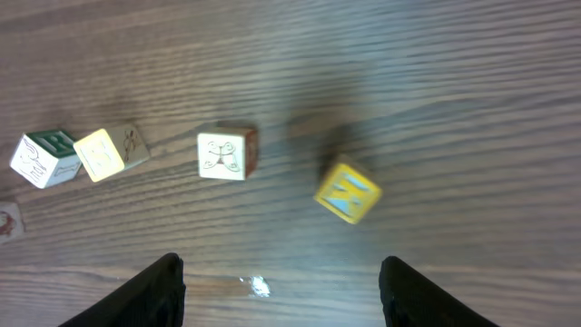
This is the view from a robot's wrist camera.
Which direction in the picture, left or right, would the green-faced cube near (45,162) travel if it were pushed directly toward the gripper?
right
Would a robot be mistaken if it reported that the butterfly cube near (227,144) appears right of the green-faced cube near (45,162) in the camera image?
no
